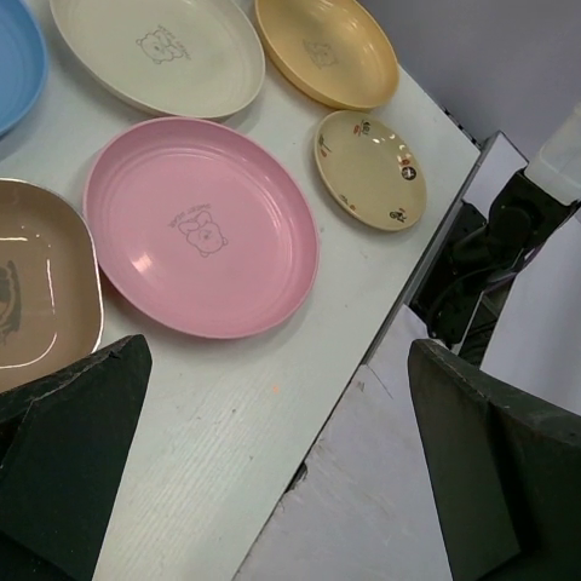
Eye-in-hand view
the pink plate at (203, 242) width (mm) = 198
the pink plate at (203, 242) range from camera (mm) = 404
